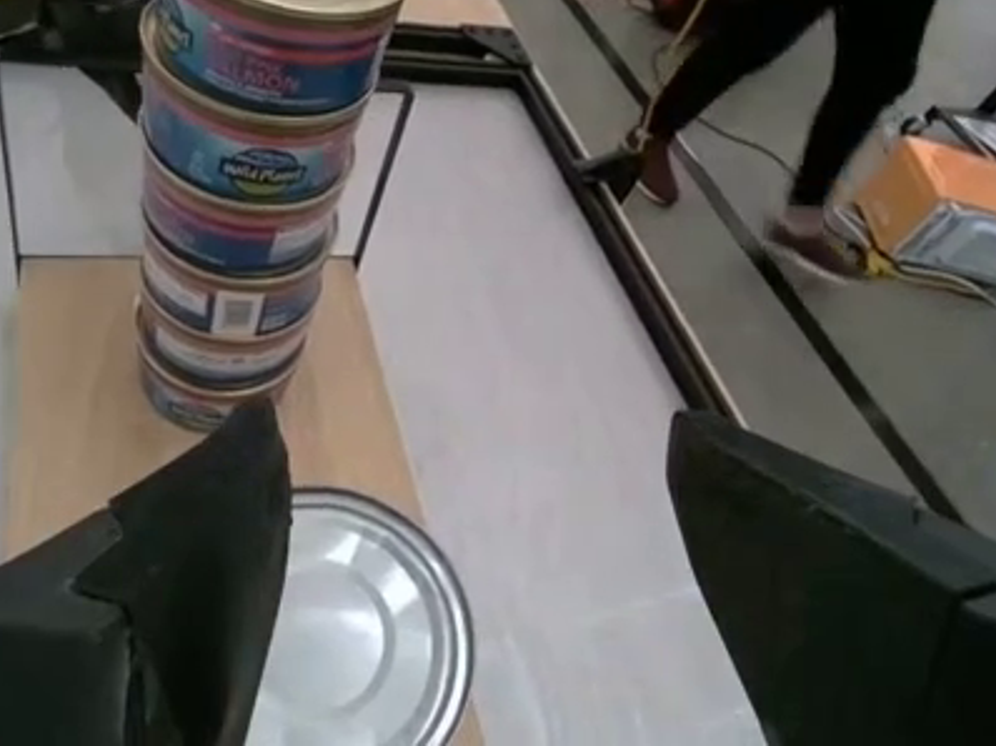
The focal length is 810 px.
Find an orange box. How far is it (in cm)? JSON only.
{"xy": [962, 216], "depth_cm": 224.5}
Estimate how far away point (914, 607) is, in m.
0.062
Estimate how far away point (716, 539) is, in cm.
9.2
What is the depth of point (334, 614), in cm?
22.3
